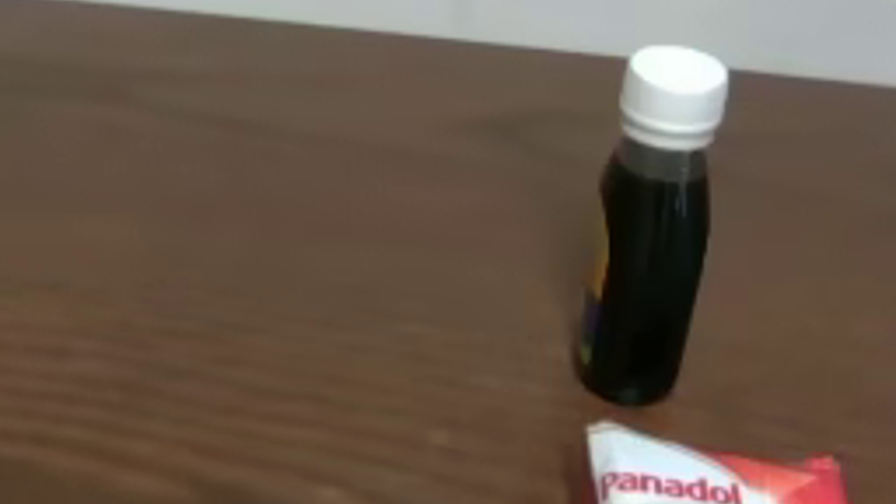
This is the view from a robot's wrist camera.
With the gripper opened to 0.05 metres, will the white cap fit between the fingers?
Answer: Yes.
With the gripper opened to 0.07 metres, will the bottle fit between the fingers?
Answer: Yes.
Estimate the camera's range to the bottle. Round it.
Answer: About 0.35 metres from the camera.
